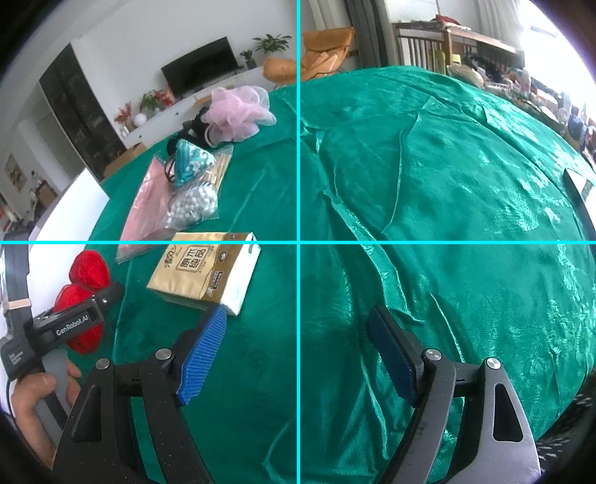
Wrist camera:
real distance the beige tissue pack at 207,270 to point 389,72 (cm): 59.8
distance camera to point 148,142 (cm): 234.2
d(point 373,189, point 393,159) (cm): 5.1
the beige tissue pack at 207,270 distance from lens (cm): 13.9
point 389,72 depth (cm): 41.3
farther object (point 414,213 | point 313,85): point 313,85
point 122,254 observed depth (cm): 21.1
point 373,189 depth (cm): 17.7
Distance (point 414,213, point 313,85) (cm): 45.4
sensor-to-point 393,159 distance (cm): 19.6
